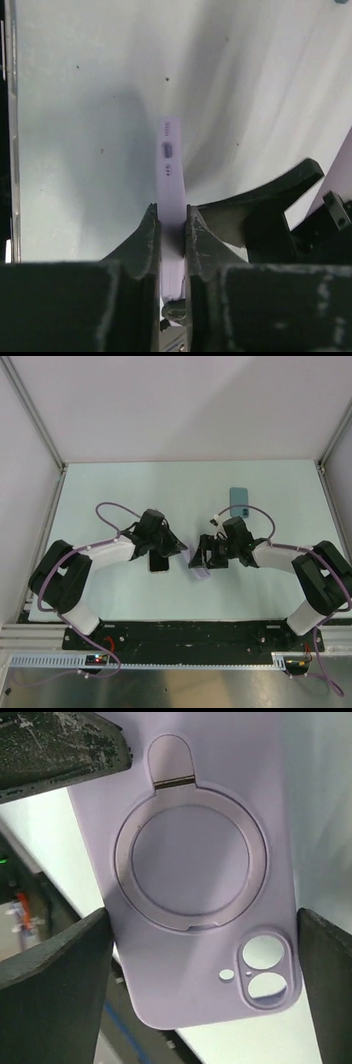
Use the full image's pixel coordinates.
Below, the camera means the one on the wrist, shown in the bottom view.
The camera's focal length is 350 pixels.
So how far away from us is the lavender phone case located at 187,785 in this picture? 12 cm
So how far away from us is the surface at 295,1007 in this picture? 19 cm
So how far away from us is the surface at 316,865 in this picture? 15 cm
So how far away from us is the surface at 144,851 in this picture? 12 cm
So how far away from us is the surface at 231,868 in this picture? 12 cm
